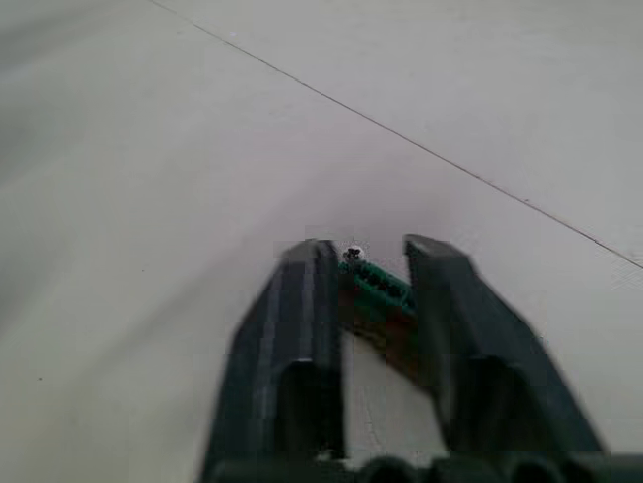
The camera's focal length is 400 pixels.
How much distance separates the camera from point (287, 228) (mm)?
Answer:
147 millimeters
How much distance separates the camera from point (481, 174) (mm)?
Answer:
175 millimeters
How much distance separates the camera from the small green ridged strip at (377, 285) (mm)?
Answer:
107 millimeters
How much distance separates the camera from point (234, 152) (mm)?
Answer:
175 millimeters
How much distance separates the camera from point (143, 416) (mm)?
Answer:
103 millimeters
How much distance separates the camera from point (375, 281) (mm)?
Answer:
110 millimeters
